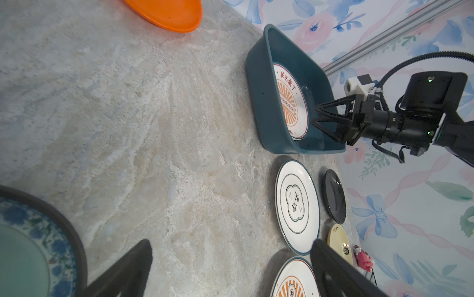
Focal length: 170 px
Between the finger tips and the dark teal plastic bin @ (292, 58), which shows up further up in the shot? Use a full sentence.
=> In the shot, the dark teal plastic bin @ (292, 58) appears further up.
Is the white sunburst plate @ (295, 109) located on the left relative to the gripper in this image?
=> No
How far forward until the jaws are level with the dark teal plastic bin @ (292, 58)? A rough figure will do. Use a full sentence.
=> Depth-wise, along the approach, the dark teal plastic bin @ (292, 58) lies in front of the fingers by 41 cm.
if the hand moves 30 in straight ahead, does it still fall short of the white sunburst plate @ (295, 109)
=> No
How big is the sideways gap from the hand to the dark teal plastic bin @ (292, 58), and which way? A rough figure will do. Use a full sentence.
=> Relative to the jaws, the side-to-side position of the dark teal plastic bin @ (292, 58) is 15 cm right.
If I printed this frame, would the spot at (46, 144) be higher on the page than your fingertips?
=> Yes.
